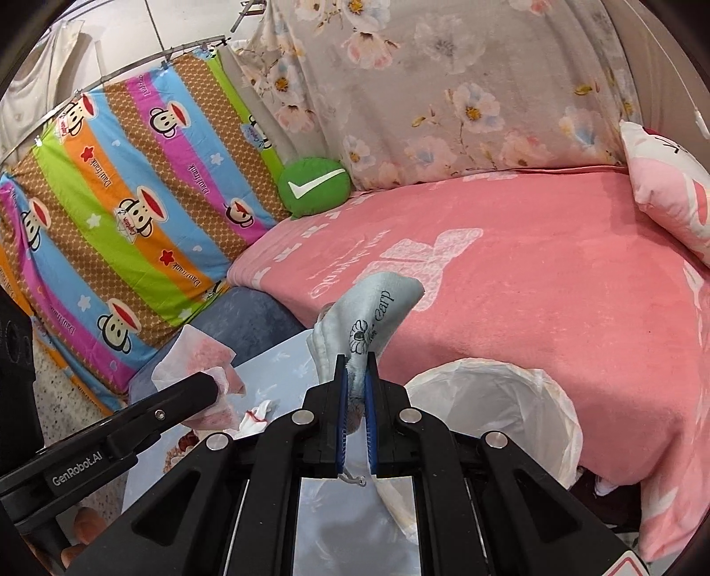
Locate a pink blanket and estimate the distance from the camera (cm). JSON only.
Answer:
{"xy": [533, 275], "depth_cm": 38.3}

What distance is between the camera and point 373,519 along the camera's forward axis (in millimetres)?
241

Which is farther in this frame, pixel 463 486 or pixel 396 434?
pixel 396 434

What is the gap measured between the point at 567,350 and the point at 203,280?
1230mm

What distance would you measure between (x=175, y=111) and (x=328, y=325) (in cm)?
130.7

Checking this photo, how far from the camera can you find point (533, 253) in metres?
0.418

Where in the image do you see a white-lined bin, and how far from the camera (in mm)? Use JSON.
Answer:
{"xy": [497, 408], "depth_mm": 369}

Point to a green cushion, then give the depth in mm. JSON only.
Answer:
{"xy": [313, 186], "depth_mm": 1207}

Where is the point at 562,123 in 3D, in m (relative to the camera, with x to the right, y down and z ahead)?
(0.566, -0.483, 0.478)

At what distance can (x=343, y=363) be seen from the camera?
0.352ft

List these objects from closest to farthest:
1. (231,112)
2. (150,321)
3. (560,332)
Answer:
(560,332) < (150,321) < (231,112)

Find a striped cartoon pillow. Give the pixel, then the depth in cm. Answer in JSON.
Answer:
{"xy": [133, 222], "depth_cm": 77.3}

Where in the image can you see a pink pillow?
(670, 186)

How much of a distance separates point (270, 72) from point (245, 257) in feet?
2.869

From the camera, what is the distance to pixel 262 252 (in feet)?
3.623

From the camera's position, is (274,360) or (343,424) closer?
(343,424)

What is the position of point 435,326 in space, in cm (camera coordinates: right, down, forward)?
(12.0, 4.2, 40.4)

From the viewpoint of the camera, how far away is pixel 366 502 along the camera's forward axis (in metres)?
0.263

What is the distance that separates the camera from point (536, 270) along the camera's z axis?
38.6cm

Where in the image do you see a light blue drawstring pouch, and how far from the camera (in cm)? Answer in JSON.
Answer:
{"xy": [371, 310], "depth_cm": 11.7}

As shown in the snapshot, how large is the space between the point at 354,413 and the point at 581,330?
1.075 ft

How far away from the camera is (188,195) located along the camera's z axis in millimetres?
925

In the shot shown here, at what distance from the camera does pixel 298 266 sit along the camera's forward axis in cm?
81.3
